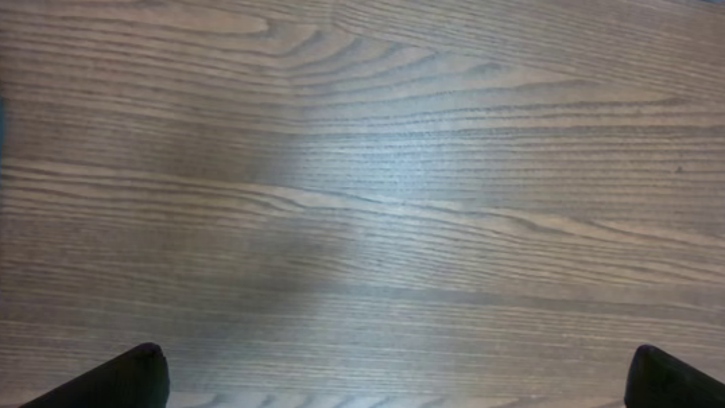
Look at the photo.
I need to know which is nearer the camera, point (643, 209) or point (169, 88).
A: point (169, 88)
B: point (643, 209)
A: point (169, 88)
